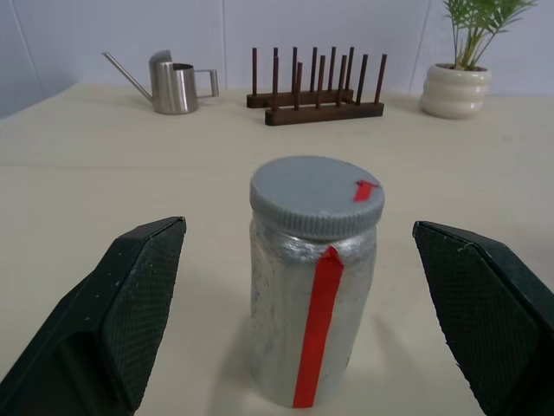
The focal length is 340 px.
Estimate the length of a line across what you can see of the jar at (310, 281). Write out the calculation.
Actual span ≈ 4.4 cm
Opposite edges: (252, 281), (371, 282)
Span in pixels = √((371 − 252)² + (282 − 281)²) = 119 px
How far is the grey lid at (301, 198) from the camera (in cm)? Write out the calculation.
Actual span ≈ 4.4 cm
Opposite edges: (250, 198), (383, 198)
Span in pixels = 383 − 250 = 133 px
Distance from the camera = focal length × actual span ÷ span in pixels = 340 × 4.4 ÷ 133 = 11.2 cm
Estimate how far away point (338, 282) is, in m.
0.112
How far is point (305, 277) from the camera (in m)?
0.111
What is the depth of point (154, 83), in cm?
55.5
